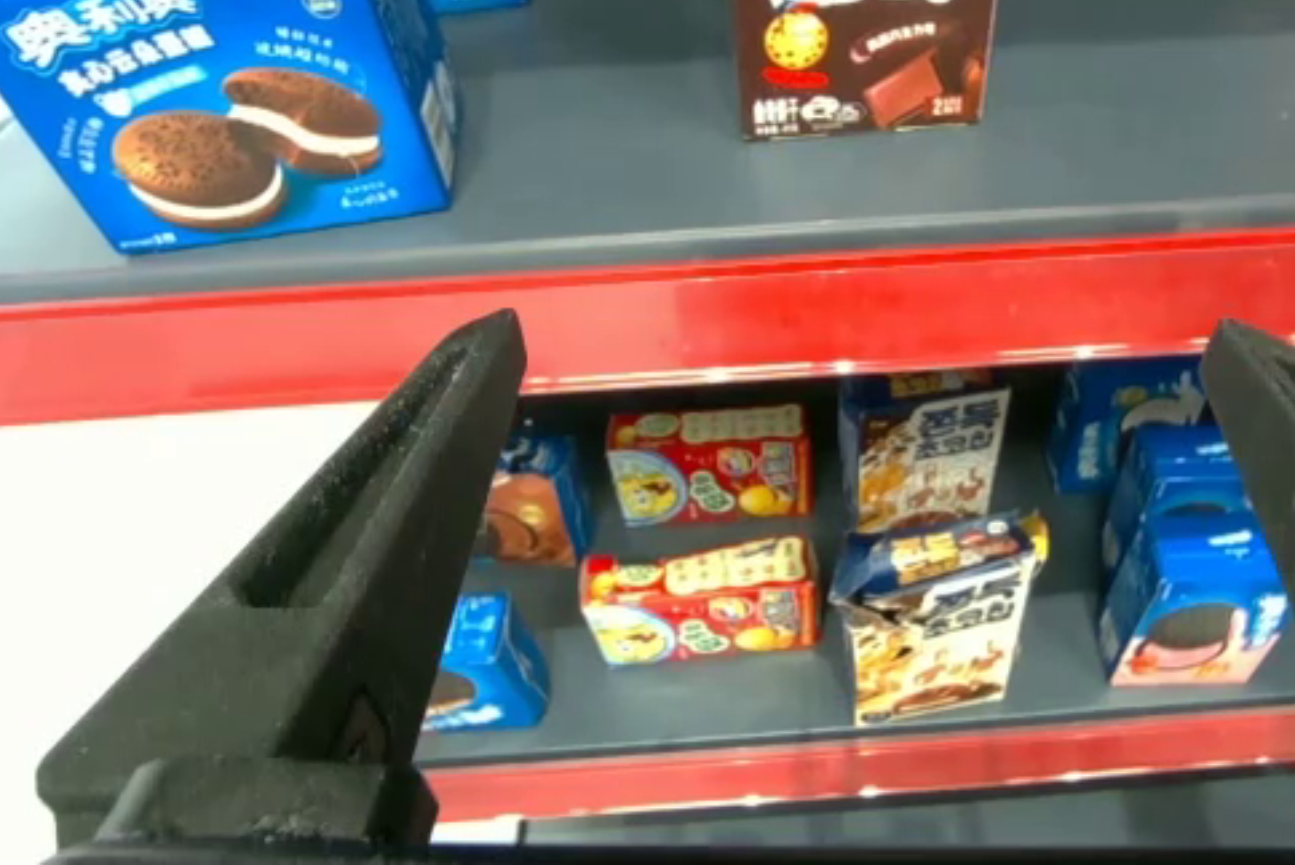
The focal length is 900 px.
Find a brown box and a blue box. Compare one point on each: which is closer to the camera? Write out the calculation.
Brown box: at (862, 14), depth ≈ 29.4 cm
Blue box: at (207, 62), depth ≈ 25.9 cm
Depths: 25.9 < 29.4
Closer to the camera: blue box
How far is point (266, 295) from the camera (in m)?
0.288
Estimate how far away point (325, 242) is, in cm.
29.7
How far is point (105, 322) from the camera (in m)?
0.292
